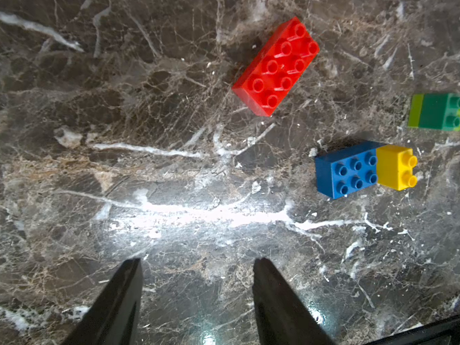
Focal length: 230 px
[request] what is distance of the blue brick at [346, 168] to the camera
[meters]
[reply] ~0.194 meters
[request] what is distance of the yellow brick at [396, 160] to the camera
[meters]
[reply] ~0.190 meters
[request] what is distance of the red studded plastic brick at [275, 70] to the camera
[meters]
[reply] ~0.164 meters
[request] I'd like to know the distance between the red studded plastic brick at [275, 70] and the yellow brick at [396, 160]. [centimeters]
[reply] ~12.8 centimeters
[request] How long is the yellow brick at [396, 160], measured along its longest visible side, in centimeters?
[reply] ~3.5 centimeters
